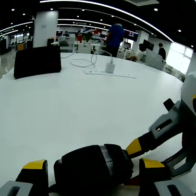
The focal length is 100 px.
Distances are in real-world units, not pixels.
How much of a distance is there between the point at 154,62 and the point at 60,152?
1781 millimetres

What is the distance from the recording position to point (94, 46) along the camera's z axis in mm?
3123

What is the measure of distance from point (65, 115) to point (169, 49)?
22.598 ft

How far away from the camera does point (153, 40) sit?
18.220 feet

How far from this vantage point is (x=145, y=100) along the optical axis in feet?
1.160

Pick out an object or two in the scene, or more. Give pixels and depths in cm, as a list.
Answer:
- black tape measure [92, 172]: 5.9 cm

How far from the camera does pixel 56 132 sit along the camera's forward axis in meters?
0.179

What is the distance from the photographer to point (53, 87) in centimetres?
31.6

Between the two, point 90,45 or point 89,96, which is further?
point 90,45

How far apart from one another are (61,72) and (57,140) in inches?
13.56

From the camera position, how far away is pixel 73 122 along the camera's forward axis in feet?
0.686

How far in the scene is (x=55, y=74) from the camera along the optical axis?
0.413m

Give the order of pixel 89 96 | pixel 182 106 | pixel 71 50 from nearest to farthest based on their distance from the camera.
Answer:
pixel 182 106 < pixel 89 96 < pixel 71 50

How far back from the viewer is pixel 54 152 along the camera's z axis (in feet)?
0.470

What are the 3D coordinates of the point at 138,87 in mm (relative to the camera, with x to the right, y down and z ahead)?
(186, -54, 451)

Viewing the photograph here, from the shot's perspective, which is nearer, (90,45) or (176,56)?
(90,45)

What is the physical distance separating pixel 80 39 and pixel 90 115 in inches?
157.95

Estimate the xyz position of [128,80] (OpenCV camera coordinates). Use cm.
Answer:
(15.6, -9.5, 50.6)
